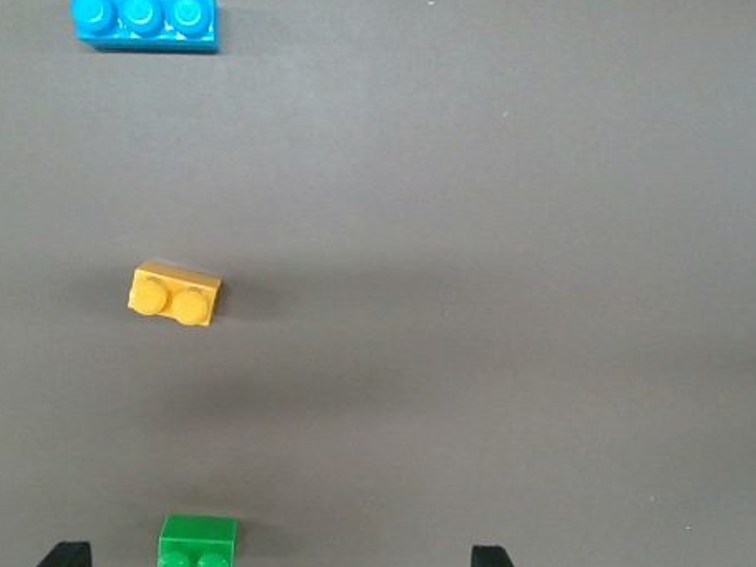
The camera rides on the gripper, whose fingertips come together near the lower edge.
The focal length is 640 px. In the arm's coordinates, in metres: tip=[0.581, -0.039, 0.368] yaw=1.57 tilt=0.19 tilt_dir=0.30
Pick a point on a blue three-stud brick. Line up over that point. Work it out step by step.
Blue three-stud brick: at (151, 20)
Where the gripper would land: (285, 271)
Gap right in the image ≈ -0.084 m
Gap up in the image ≈ 0.184 m
Image right, in the arm's axes = (cos(yaw), sin(yaw)) = (cos(1.57), sin(1.57)) = (0.001, 1.000)
Image up, in the arm's axes = (-sin(yaw), cos(yaw)) = (-1.000, 0.001)
Move = gap right × image right + gap up × image up = -0.084 × (0.001, 1.000) + 0.184 × (-1.000, 0.001) = (-0.184, -0.084) m
New position = tip + move = (0.581, -0.039) + (-0.184, -0.084) = (0.397, -0.123) m
Distance to move = √((-0.184)² + (-0.084)²) = 0.202 m
Lined up already (within 0.02 m)? 0.202 ≥ 0.02, so no
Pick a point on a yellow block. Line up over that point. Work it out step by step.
Yellow block: at (171, 292)
Where the gripper would land: (285, 271)
Gap right in the image ≈ -0.085 m
Gap up in the image ≈ -0.005 m
Image right, in the arm's axes = (cos(yaw), sin(yaw)) = (cos(1.57), sin(1.57)) = (0.001, 1.000)
Image up, in the arm's axes = (-sin(yaw), cos(yaw)) = (-1.000, 0.001)
Move = gap right × image right + gap up × image up = -0.085 × (0.001, 1.000) + (-0.005) × (-1.000, 0.001) = (0.005, -0.085) m
New position = tip + move = (0.581, -0.039) + (0.005, -0.085) = (0.586, -0.124) m
Distance to move = √(0.005² + (-0.085)²) = 0.085 m
Lined up already (within 0.02 m)? 0.085 ≥ 0.02, so no
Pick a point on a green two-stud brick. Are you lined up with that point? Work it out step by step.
Green two-stud brick: at (193, 542)
Where the gripper would land: (285, 271)
Gap right in the image ≈ -0.085 m
Gap up in the image ≈ -0.220 m
Image right, in the arm's axes = (cos(yaw), sin(yaw)) = (cos(1.57), sin(1.57)) = (0.001, 1.000)
Image up, in the arm's axes = (-sin(yaw), cos(yaw)) = (-1.000, 0.001)
Move = gap right × image right + gap up × image up = -0.085 × (0.001, 1.000) + (-0.220) × (-1.000, 0.001) = (0.220, -0.085) m
New position = tip + move = (0.581, -0.039) + (0.220, -0.085) = (0.801, -0.124) m
Distance to move = √(0.220² + (-0.085)²) = 0.236 m
Lined up (within 0.02 m)? 0.236 ≥ 0.02, so no
